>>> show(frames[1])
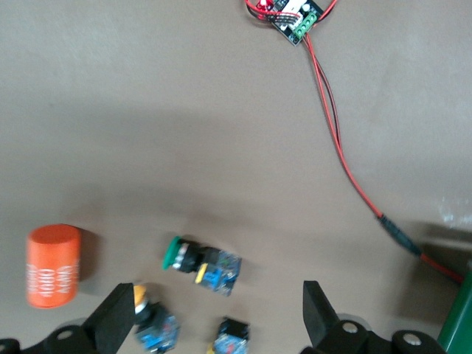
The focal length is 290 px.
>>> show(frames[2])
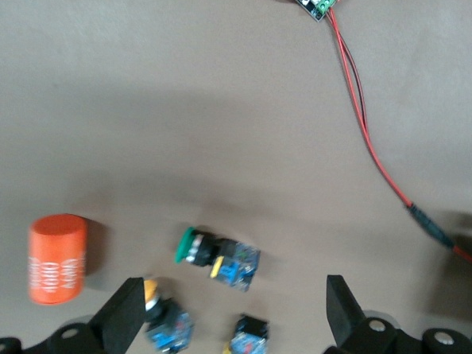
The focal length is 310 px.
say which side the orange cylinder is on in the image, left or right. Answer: left
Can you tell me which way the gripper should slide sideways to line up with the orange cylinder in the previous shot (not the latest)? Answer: left
